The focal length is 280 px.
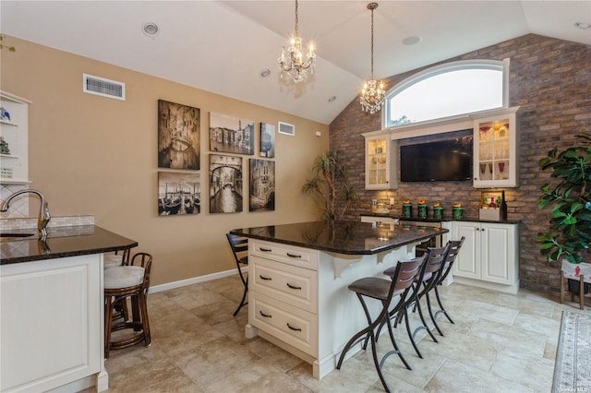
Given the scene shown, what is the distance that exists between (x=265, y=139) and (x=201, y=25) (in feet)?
7.03

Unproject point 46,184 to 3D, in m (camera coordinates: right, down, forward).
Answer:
(-2.73, -0.14, 3.11)

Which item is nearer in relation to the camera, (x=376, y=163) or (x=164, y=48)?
(x=164, y=48)

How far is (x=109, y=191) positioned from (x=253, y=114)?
2629 millimetres

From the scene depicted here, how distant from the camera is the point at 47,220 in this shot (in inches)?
99.1

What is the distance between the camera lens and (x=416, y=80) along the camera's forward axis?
540 cm

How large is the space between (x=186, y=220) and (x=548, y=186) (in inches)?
194

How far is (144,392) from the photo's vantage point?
193 cm

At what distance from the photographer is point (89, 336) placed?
186 cm

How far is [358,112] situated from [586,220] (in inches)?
162

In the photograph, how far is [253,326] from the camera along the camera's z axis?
8.77 ft

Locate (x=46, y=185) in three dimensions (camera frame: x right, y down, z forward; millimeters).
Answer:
(-2732, -117, 3111)

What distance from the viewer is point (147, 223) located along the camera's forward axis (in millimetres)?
3869

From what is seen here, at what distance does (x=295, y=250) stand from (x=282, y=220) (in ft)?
11.4

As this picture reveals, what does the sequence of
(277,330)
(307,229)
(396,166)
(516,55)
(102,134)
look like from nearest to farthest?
(277,330), (307,229), (102,134), (516,55), (396,166)

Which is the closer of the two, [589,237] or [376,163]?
[589,237]

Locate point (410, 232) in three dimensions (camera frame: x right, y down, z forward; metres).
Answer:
(1.09, 0.34, 2.68)

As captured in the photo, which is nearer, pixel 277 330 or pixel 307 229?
pixel 277 330

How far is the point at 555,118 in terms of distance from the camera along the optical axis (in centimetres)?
390

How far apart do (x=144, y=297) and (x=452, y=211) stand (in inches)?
183

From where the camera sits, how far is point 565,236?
350 centimetres

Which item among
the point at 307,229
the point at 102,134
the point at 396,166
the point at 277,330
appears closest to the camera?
the point at 277,330

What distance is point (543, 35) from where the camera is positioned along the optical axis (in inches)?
156
